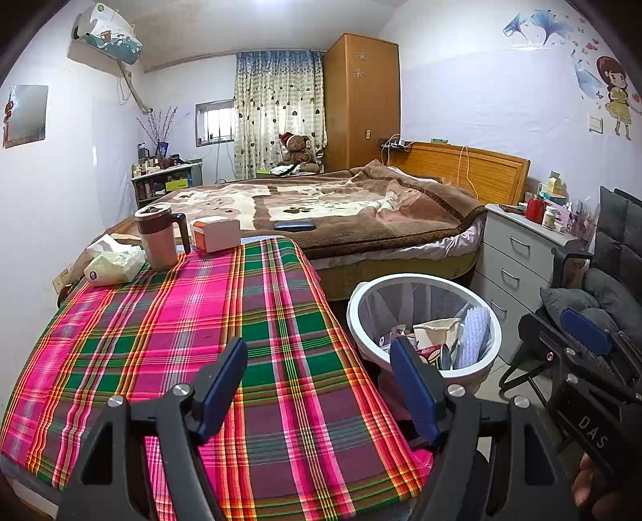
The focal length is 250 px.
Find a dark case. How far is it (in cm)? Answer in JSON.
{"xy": [295, 227], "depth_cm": 84.4}
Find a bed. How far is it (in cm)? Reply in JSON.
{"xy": [321, 209], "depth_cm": 109.3}
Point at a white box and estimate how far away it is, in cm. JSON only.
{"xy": [217, 233], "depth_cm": 50.8}
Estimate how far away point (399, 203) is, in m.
1.093
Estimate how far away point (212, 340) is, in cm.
29.3
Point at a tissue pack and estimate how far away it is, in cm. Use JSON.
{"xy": [114, 267], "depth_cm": 38.3}
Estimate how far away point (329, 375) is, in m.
0.249
